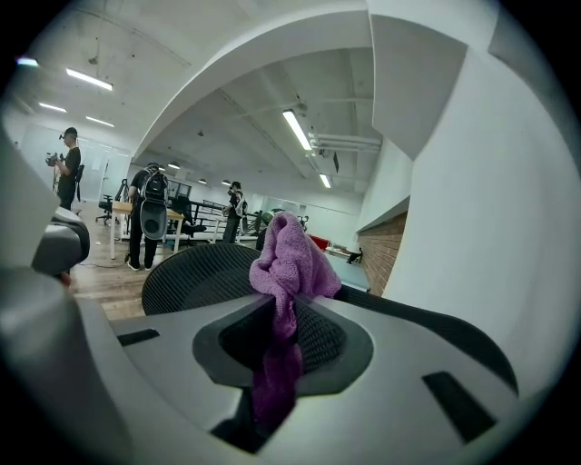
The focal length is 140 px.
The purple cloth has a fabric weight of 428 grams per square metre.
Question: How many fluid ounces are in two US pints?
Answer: 32 fluid ounces

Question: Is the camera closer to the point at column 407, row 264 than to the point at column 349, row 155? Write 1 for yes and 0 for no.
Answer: 1

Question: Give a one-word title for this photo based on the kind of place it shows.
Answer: Workspace

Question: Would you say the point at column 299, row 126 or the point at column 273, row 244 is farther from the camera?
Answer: The point at column 299, row 126

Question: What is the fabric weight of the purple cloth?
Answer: 428 grams per square metre

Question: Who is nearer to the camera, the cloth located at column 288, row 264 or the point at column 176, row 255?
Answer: The cloth located at column 288, row 264

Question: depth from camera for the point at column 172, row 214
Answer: About 2190 millimeters

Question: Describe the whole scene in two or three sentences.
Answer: A fisheye view shows a purple cloth draped through an opening between pale grey gripper parts, with black mesh behind it. Beyond it is a large indoor room with white walls, a wooden floor and strip lights on the ceiling. A few people in dark clothes stand on the left side near tables and other equipment.

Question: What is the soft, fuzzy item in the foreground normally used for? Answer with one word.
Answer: Cleaning

